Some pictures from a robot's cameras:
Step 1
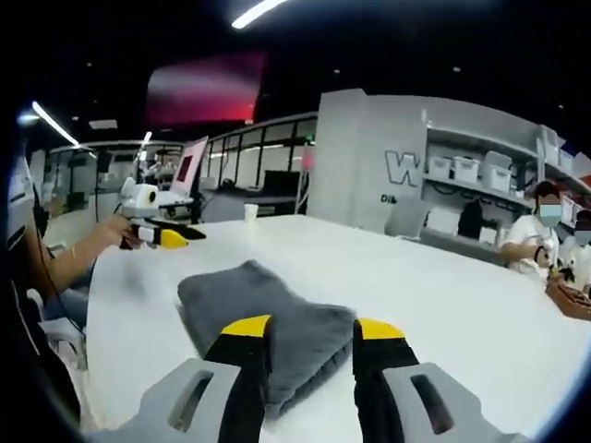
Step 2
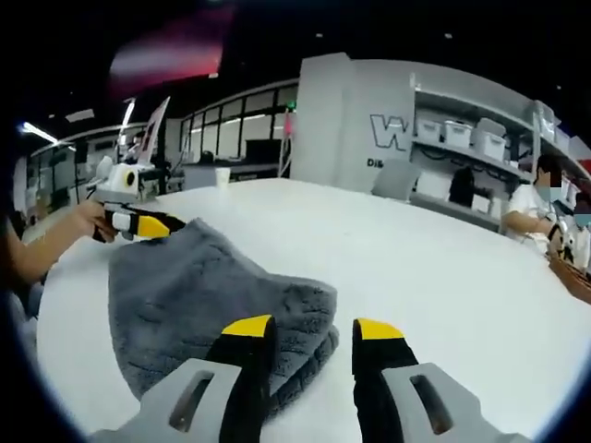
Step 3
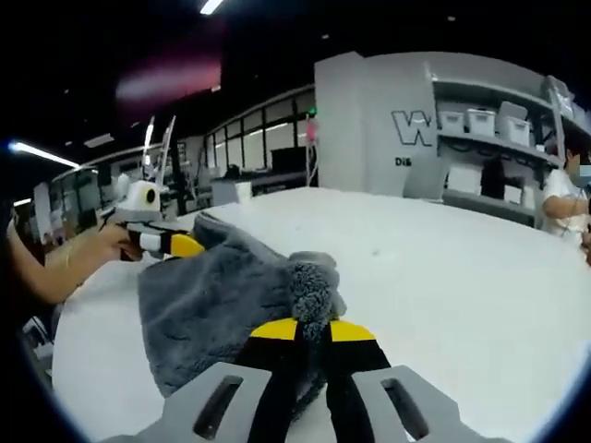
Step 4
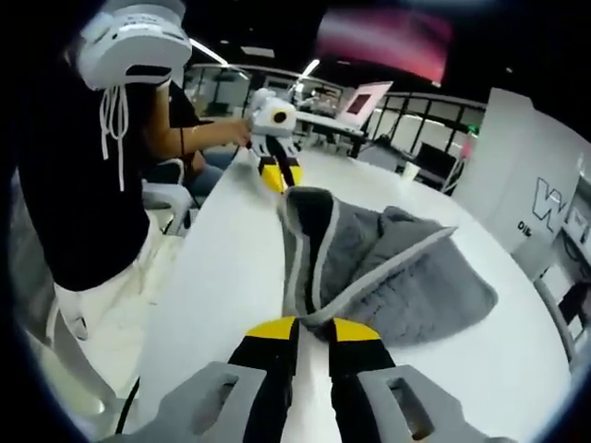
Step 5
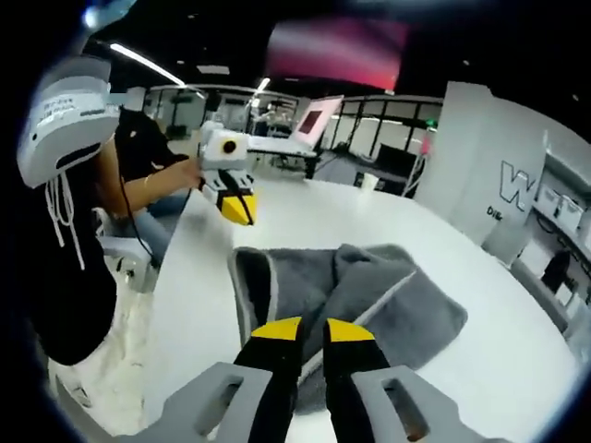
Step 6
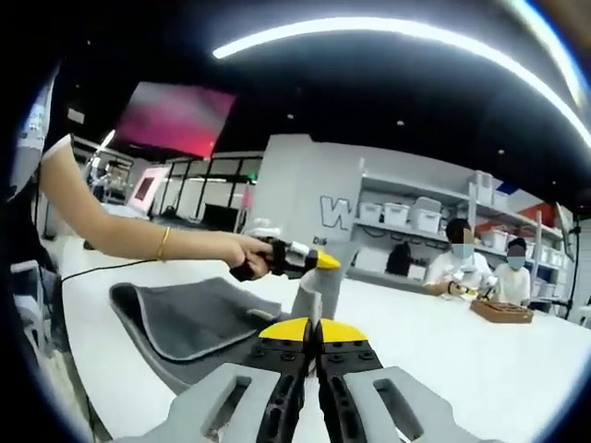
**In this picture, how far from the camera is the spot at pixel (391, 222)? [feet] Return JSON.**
{"estimate_ft": 6.8}

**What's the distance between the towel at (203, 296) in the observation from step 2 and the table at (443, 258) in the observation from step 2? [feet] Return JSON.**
{"estimate_ft": 1.4}

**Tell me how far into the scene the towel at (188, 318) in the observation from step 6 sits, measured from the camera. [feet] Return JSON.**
{"estimate_ft": 0.9}

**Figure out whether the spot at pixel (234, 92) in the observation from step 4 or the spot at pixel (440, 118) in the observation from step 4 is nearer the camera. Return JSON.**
{"estimate": "spot at pixel (440, 118) in the observation from step 4"}

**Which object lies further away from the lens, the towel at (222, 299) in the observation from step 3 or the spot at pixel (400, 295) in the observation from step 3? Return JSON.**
{"estimate": "spot at pixel (400, 295) in the observation from step 3"}

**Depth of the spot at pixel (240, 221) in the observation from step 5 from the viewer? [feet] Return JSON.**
{"estimate_ft": 0.8}

